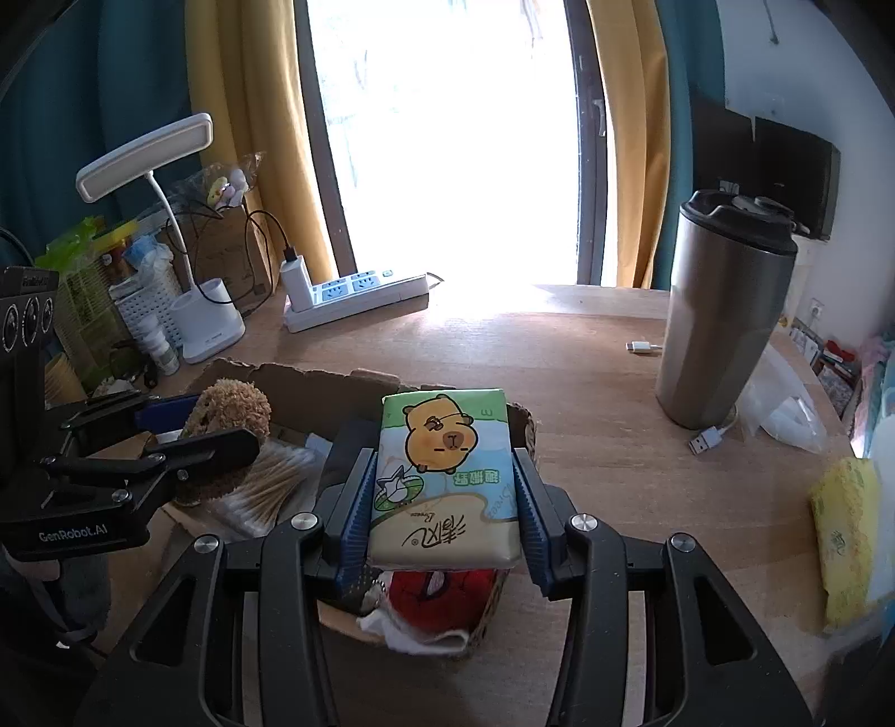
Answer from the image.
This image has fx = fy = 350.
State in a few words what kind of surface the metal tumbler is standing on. a wooden tabletop
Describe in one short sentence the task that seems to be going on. Grippers are moving small items into or out of a cardboard box.
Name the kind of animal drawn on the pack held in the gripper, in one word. capybara
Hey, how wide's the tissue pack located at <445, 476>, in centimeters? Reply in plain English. The tissue pack located at <445, 476>: about 4 cm.
